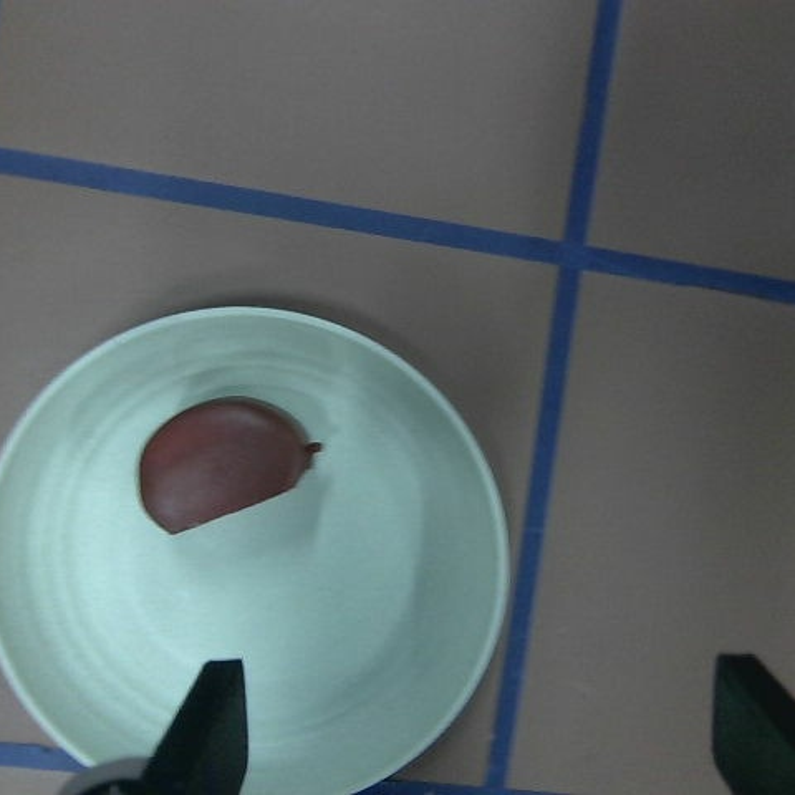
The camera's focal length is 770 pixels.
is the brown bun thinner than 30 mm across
No.
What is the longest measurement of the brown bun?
63 mm or so.
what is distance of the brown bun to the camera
I'd say 282 mm.
